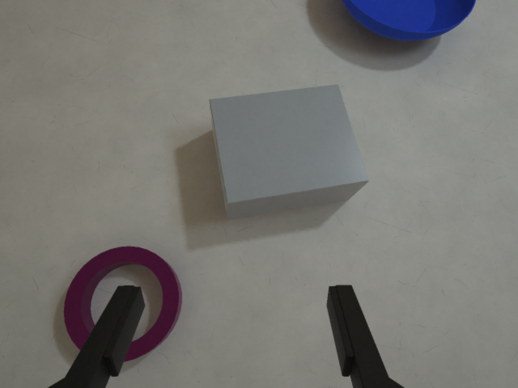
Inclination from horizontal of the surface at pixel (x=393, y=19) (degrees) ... 0
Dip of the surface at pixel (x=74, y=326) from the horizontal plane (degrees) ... 0
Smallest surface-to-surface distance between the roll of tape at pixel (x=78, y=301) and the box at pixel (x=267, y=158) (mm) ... 78
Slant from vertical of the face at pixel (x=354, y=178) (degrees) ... 89
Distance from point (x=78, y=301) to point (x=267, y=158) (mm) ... 227
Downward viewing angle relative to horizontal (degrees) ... 71
